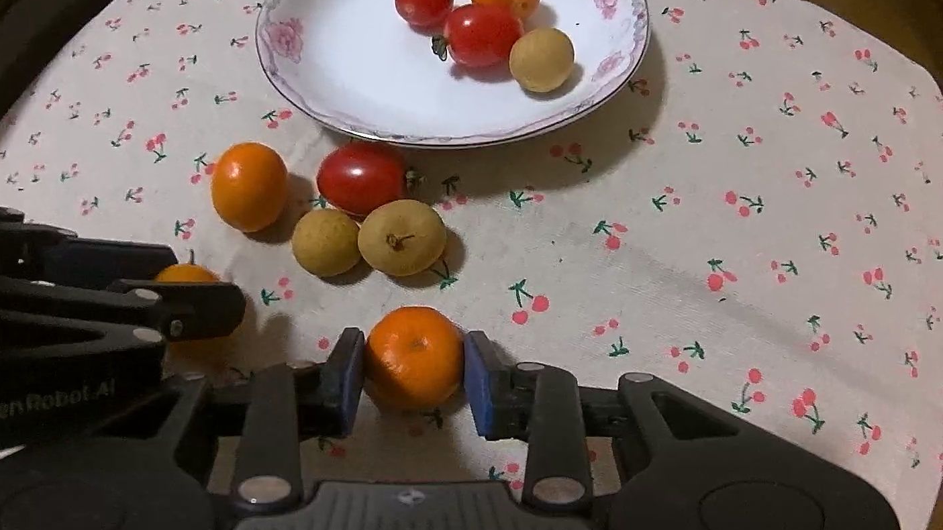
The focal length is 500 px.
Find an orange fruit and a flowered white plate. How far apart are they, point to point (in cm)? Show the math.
Orange fruit: at (415, 348), depth ≈ 13.8 cm
Flowered white plate: at (337, 49), depth ≈ 24.0 cm
Gap in the image plane ≈ 12.9 cm
Depth gap = 24.0 − 13.8 = 10.2 cm
Straight-line distance = √(gap in the image plane² + depth gap²) = √(12.9² + 10.2²) = 16.4 cm
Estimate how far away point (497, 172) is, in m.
0.202
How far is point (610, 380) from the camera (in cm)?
16.0
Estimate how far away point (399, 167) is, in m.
0.188
